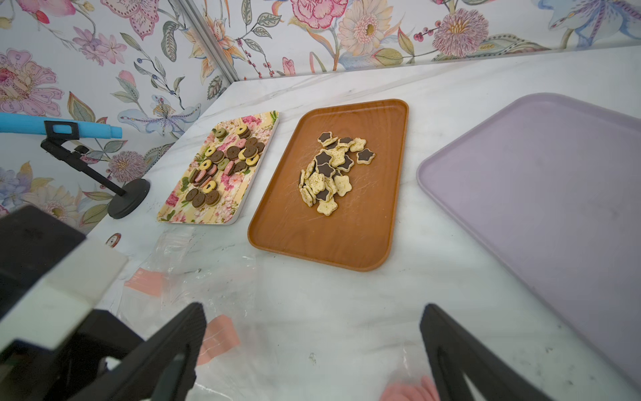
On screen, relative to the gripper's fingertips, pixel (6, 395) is lower.
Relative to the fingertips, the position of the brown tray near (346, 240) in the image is higher.
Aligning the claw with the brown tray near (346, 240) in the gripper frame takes 4.3 cm to the right and 10.2 cm down.
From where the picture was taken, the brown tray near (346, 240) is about 30.5 cm away.
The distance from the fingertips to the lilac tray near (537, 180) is 31.6 cm.
